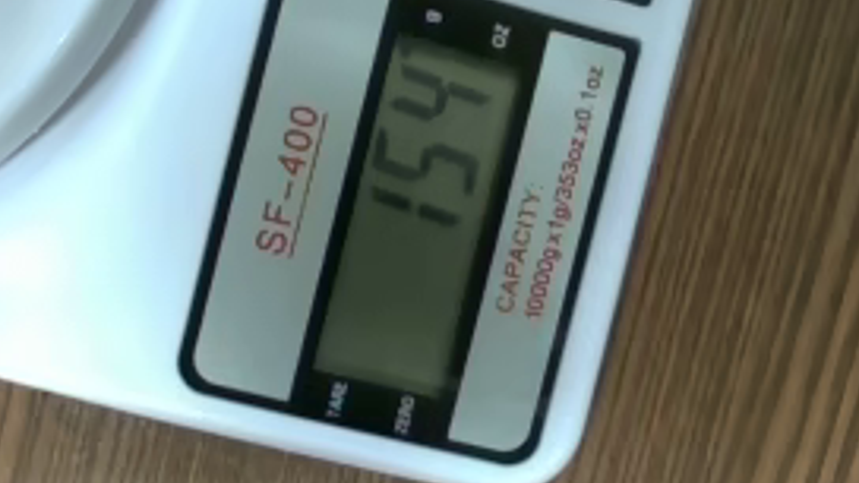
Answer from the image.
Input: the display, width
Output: Something like 21 mm.
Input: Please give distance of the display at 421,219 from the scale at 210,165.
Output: approx 32 mm
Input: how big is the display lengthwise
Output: Around 51 mm long.
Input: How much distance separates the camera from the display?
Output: 154 mm.
